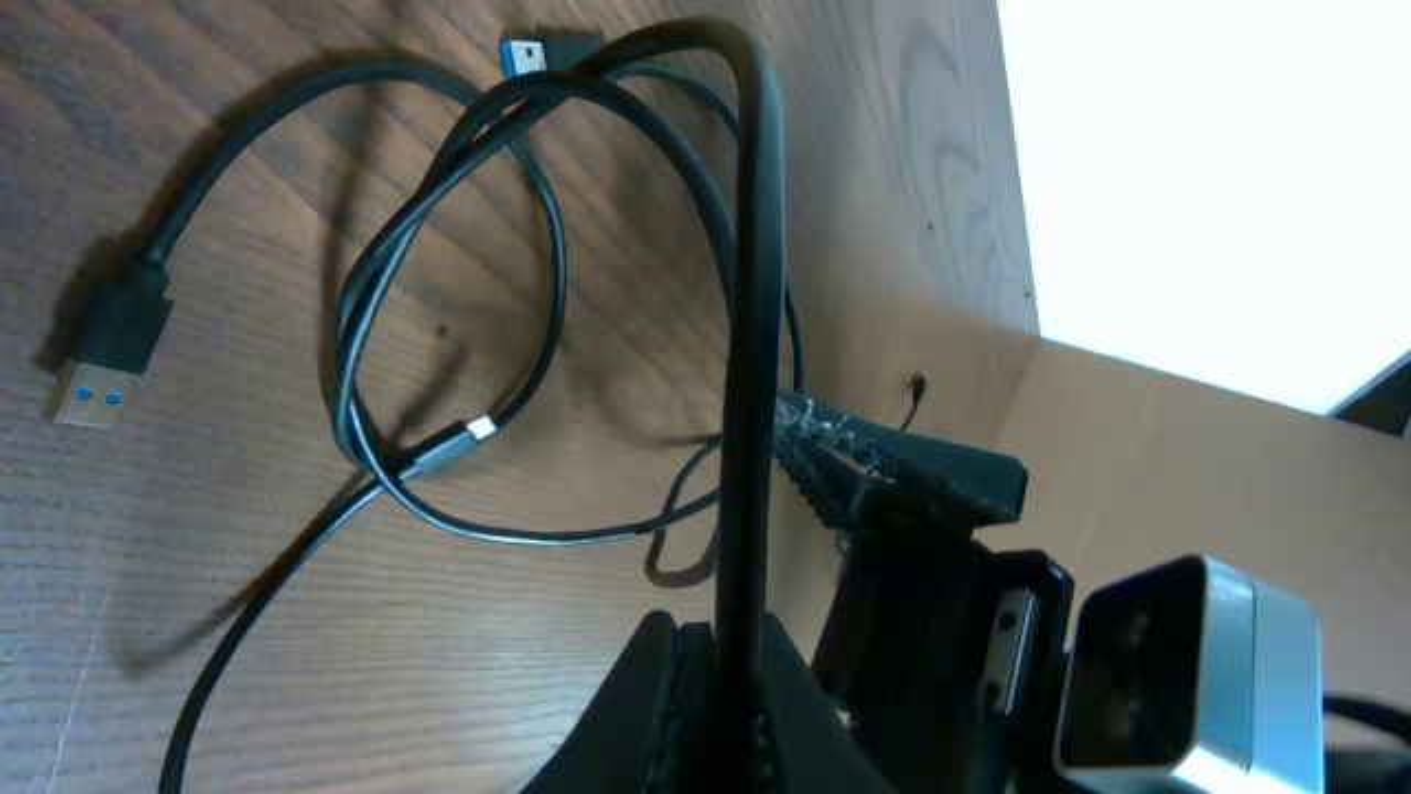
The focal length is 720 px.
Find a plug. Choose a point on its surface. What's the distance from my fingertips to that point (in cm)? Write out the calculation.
Where the fingertips would meet: pixel (703, 651), depth ≈ 9.5 cm
Plug: pixel (128, 307), depth ≈ 15.0 cm
Forward = object depth − fingertip depth = 15.0 − 9.5 = 5.5 cm
Right of the fingertips ≈ -12.2 cm
Down from the fingertips ≈ -5.3 cm
Straight-line distance = √(forward² + right² + down²) = √(5.5² + (-12.2)² + (-5.3)²) = 14.4 cm
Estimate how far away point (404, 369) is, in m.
0.215
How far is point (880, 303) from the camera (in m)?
0.510
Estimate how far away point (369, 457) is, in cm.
20.8
